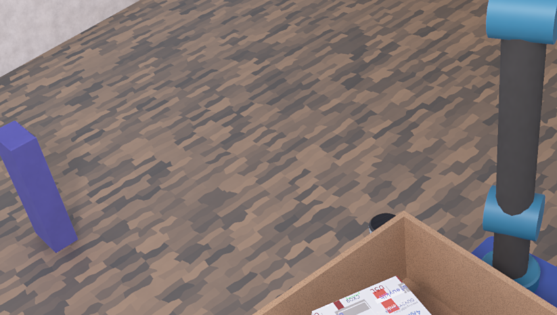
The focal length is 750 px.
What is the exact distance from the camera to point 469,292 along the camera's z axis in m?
1.357

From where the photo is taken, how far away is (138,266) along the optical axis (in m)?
2.724

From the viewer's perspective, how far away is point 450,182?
285.8cm

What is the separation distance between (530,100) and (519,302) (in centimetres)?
34.5

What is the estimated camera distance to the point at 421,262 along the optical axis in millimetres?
1441

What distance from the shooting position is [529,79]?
1132 millimetres

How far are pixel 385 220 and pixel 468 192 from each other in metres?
1.408

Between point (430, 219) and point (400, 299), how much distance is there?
149.8 cm

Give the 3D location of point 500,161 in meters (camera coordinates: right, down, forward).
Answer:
(0.377, 0.007, 1.273)

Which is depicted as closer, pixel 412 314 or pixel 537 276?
pixel 412 314

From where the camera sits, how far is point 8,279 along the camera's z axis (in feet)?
9.052

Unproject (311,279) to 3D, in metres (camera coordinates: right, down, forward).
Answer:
(0.058, 0.216, 1.317)

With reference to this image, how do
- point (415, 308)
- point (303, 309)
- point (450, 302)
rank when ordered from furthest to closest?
point (450, 302)
point (303, 309)
point (415, 308)

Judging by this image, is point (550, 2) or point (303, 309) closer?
point (550, 2)

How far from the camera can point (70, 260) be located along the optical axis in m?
2.799

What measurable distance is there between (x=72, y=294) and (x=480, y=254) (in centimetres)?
162.6

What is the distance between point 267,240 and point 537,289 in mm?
1403

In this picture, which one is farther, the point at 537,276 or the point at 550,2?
the point at 537,276

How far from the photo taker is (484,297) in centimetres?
132.6

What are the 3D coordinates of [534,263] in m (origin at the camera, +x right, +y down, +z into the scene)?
(0.499, 0.206, 1.455)

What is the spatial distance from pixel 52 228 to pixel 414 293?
1.712 meters

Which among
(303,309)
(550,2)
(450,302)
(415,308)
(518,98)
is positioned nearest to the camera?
(550,2)

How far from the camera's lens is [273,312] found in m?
1.286
